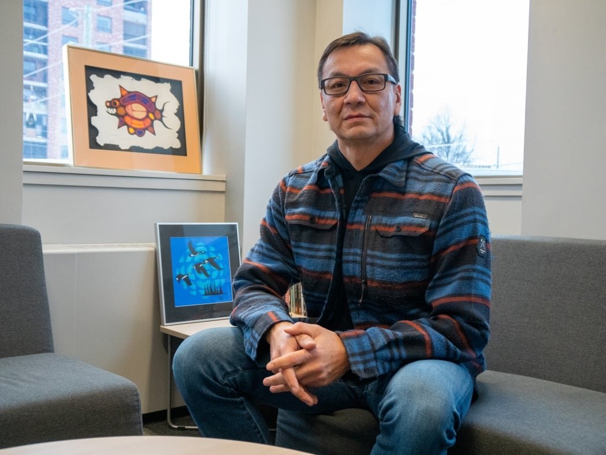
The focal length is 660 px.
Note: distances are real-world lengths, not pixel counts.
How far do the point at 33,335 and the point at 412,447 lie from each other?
136 cm

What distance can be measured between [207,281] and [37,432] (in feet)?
4.04

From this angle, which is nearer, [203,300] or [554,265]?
[554,265]

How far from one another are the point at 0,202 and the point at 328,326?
1.28 m

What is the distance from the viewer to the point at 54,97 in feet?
9.45

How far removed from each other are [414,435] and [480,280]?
40 centimetres

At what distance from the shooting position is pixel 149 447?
1.12 m

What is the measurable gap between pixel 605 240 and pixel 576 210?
0.73 feet

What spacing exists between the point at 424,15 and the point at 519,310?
5.62 feet

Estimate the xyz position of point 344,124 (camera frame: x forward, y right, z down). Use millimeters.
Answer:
(1750, 109, -274)

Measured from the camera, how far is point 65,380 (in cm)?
178

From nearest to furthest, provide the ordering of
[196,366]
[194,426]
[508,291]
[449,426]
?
[449,426] → [196,366] → [508,291] → [194,426]

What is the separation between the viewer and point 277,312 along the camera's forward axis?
1644mm

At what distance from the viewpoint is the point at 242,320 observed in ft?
5.58

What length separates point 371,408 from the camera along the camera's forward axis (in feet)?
5.07

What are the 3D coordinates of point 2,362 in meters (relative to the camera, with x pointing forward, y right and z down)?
(1.98, -0.89, 0.40)

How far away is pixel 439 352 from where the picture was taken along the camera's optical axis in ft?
4.81

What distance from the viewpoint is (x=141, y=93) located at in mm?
3070

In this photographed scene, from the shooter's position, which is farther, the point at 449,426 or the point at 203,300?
the point at 203,300

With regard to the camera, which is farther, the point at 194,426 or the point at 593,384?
the point at 194,426

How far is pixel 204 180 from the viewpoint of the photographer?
310 centimetres

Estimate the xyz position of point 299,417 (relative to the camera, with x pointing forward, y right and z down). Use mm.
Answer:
(1656, -9, 474)

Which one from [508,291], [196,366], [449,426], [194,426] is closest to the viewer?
[449,426]
